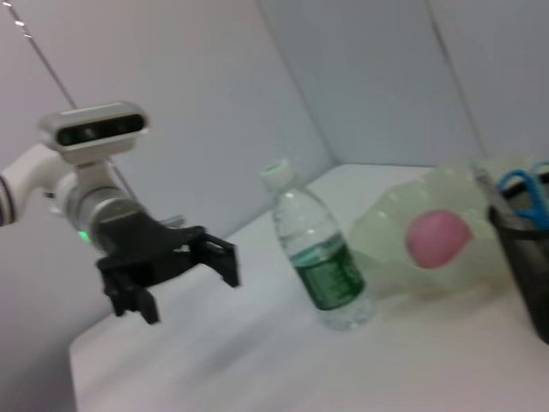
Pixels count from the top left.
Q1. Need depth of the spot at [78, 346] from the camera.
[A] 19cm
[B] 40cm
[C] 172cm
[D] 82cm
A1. D

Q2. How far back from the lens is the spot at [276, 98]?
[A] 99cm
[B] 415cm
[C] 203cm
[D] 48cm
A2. A

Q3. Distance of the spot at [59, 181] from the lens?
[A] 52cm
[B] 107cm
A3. A

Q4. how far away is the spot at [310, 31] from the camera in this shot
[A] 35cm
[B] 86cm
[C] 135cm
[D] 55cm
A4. B

